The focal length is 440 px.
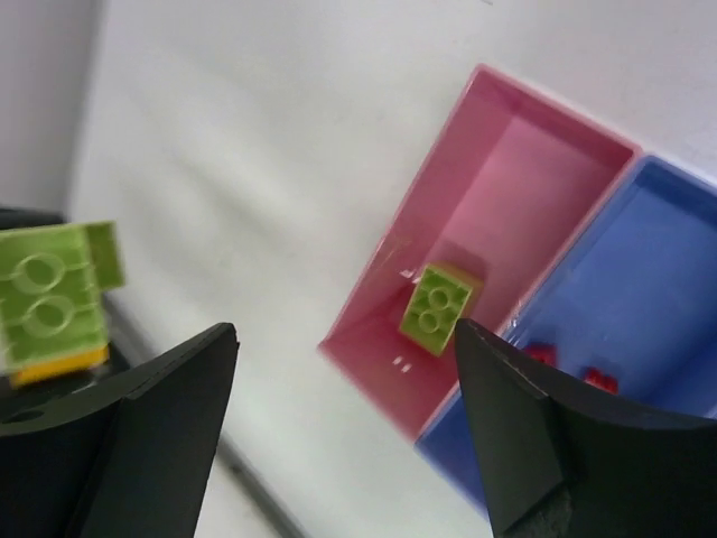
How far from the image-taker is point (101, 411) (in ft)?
0.25

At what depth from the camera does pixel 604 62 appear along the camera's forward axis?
21.6 cm

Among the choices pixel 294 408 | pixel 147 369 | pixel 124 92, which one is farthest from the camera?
pixel 124 92

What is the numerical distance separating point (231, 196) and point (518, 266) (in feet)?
0.80

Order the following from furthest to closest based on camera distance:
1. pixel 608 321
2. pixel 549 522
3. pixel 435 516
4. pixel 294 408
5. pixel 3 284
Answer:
pixel 294 408, pixel 435 516, pixel 608 321, pixel 3 284, pixel 549 522

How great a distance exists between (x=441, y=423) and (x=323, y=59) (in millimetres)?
249

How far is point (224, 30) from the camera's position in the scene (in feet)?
1.16

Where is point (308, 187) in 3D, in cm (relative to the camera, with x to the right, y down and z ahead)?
(-3.9, -6.3, 33.0)

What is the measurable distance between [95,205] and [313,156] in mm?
326

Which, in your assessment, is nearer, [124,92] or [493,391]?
[493,391]

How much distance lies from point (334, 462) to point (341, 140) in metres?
0.25

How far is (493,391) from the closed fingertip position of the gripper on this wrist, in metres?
0.06

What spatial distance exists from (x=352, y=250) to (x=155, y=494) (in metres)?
0.24

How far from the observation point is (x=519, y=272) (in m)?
0.25

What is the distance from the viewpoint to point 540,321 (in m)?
0.25

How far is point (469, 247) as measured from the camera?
0.27 metres

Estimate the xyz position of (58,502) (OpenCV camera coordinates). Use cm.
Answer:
(-4.4, 3.3, 6.3)

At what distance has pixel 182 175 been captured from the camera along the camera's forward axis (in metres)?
0.41

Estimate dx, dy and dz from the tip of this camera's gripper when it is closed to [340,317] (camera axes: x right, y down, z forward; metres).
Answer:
(-0.006, 0.006, 0.095)

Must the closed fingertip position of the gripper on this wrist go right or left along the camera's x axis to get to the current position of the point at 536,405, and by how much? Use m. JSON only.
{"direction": "right", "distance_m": 0.037}

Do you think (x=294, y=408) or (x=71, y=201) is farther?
(x=71, y=201)

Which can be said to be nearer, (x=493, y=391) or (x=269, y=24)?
(x=493, y=391)

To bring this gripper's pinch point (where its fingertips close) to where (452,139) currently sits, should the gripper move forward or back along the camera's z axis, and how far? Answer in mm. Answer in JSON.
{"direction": "forward", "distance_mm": 51}

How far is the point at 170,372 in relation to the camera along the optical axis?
10.0 centimetres

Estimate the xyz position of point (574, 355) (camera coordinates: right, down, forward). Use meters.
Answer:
(0.117, 0.046, 0.241)

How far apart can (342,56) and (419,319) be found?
7.21 inches

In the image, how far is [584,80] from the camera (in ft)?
0.73
